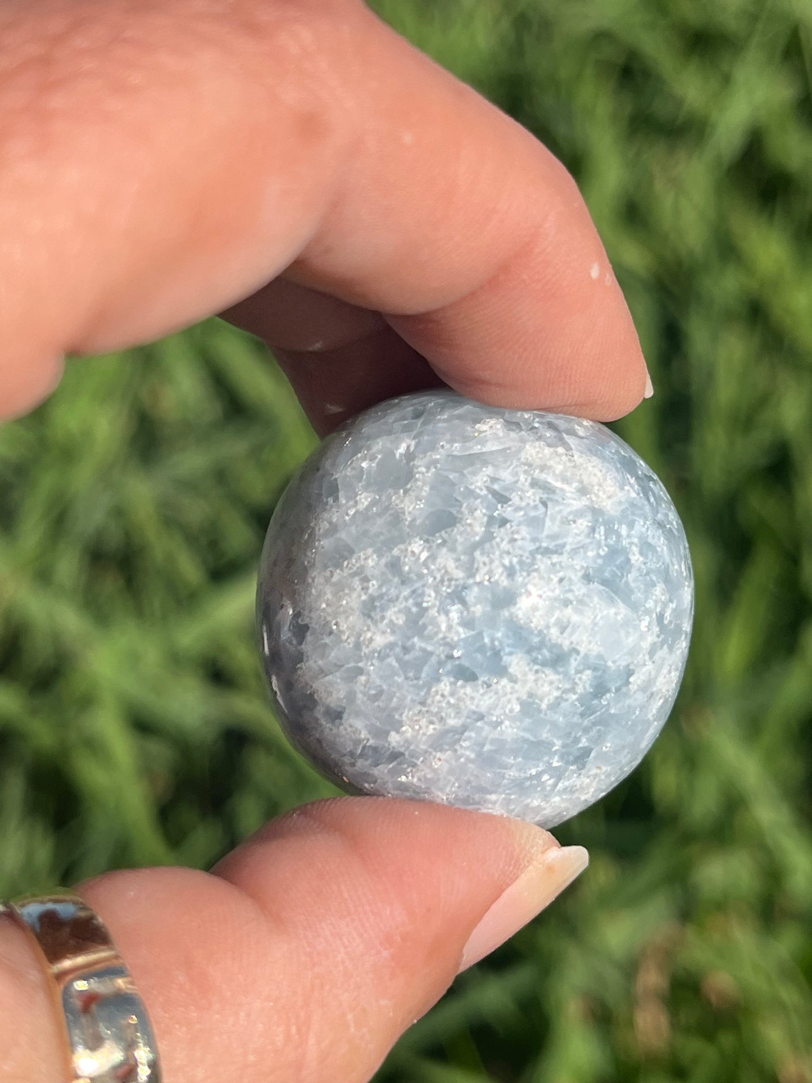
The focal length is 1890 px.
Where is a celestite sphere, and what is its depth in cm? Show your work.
Pixel: (475, 606)
Edges: (267, 540), (680, 670)
Size in pixels = sqrt((680 - 267)^2 + (670 - 540)^2) = 433 px
Real size: about 3.8 cm
Depth = focal length * real size / size in pixels = 1890 * 3.8 / 433 = 16.6 cm
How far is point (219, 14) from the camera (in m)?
0.161
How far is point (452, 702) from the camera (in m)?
0.163
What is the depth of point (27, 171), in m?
0.146
